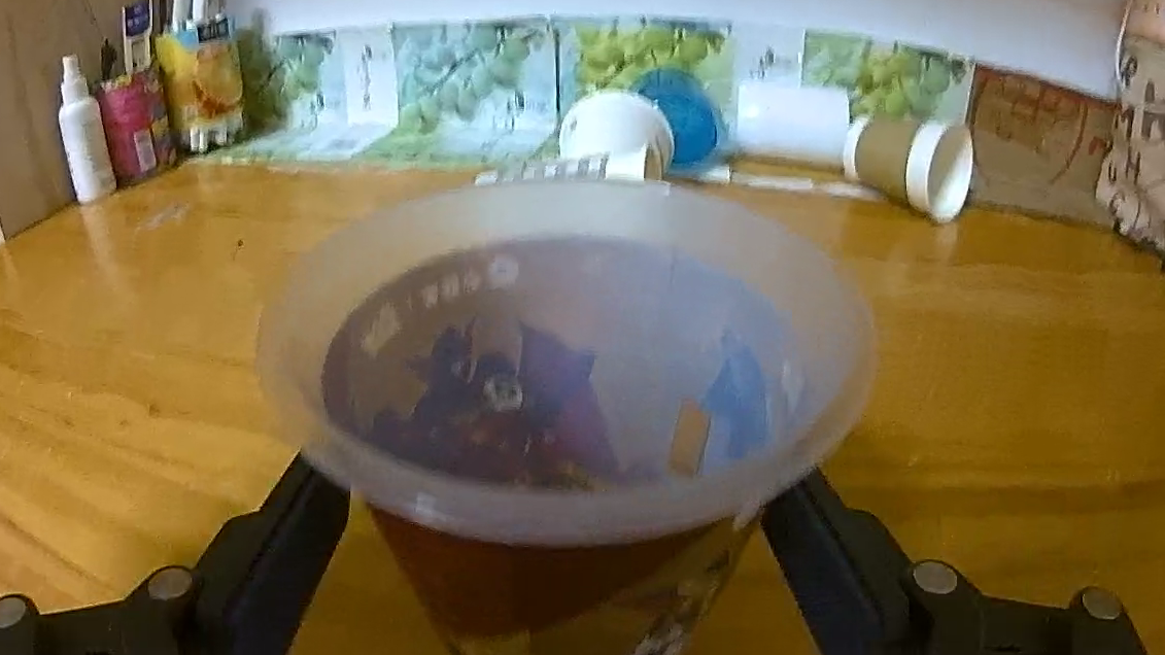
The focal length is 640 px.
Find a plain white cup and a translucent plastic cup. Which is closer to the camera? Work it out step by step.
Plain white cup: pixel (610, 121), depth ≈ 36.4 cm
Translucent plastic cup: pixel (564, 390), depth ≈ 14.4 cm
Depths: 14.4 < 36.4
Closer to the camera: translucent plastic cup
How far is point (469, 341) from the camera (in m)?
0.13
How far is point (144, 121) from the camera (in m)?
0.50
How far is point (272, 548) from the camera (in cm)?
8.2
